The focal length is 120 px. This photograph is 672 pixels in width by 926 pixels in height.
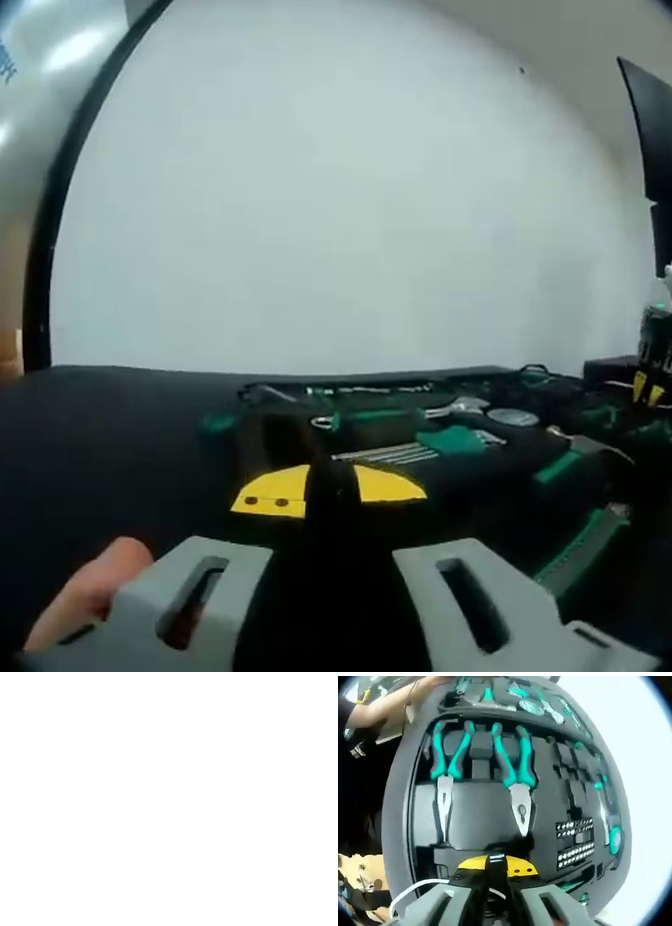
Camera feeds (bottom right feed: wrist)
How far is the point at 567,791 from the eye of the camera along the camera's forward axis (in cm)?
15.3

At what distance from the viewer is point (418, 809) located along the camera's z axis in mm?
97

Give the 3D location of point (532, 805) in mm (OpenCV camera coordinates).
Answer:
(31, 5, 133)

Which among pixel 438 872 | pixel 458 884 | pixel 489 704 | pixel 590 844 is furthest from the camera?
pixel 489 704

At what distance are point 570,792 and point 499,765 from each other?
10.4 cm

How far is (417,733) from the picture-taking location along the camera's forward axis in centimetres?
14.9

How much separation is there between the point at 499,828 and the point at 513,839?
0.057 ft

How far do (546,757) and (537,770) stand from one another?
3.1 centimetres

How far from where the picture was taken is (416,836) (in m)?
0.090

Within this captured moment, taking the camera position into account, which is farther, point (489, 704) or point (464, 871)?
point (489, 704)

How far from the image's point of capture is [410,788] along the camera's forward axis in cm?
9.6

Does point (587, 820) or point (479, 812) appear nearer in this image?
point (479, 812)

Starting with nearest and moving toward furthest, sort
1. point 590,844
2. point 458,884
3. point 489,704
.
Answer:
point 458,884
point 590,844
point 489,704

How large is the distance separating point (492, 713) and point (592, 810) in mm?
217

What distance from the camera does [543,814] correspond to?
131 mm

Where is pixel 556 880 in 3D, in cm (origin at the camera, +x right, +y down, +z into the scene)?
(6.3, 9.3, 11.0)

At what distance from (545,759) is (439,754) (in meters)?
0.137

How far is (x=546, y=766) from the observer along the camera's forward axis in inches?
5.94

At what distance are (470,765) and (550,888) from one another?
0.143m

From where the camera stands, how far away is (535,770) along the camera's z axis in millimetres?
144

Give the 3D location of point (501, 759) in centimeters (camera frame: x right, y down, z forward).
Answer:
(-0.4, -4.9, 13.8)

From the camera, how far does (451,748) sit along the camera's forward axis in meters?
0.130
